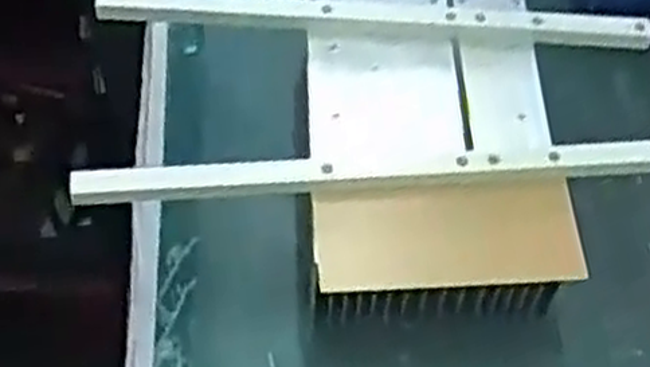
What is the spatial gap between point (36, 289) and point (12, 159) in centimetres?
14.0

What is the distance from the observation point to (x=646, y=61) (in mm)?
653

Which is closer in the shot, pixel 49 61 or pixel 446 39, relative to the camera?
pixel 446 39

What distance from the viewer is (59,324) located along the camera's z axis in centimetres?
113.2

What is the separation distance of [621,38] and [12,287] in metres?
0.75

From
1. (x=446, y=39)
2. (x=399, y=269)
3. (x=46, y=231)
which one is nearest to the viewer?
(x=399, y=269)

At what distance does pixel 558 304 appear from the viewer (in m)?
0.55

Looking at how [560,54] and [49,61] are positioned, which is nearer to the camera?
[560,54]

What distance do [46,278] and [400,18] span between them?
0.65 metres

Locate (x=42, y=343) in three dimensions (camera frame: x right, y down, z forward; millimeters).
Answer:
(-303, 171, 1146)

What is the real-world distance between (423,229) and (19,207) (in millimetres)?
711

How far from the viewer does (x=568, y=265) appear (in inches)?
19.43

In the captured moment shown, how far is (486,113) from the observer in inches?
21.17

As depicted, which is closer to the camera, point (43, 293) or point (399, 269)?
point (399, 269)

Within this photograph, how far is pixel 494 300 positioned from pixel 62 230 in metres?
0.65

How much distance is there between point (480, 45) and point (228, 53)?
149 millimetres

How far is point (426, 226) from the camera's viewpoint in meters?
0.50

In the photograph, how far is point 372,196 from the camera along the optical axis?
0.51 m

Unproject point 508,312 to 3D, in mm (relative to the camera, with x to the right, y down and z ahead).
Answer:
(94, 66, 543)

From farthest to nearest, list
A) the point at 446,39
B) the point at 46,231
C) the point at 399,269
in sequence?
the point at 46,231, the point at 446,39, the point at 399,269

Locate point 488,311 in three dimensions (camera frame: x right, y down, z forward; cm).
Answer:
(8.3, 6.5, 54.4)

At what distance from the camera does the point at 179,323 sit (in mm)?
530

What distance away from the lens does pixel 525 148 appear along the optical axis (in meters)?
0.53
